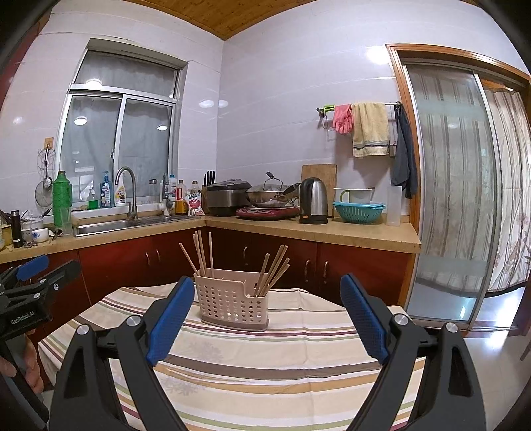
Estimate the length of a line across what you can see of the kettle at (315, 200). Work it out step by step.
True size ~ 14.5 cm
Opposite edges: (299, 200), (327, 200)
Apparent size = 327 - 299 = 28 px
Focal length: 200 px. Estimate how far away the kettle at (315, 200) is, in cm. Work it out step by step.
Distance from the camera = focal length * true size / apparent size = 200 * 14.5 / 28 = 103.6 cm
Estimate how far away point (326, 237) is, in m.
0.78
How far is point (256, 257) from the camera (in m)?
1.02
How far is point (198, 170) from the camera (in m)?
1.81
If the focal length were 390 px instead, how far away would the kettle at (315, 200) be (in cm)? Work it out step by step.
Distance from the camera = focal length * true size / apparent size = 390 * 14.5 / 28 = 202.0 cm
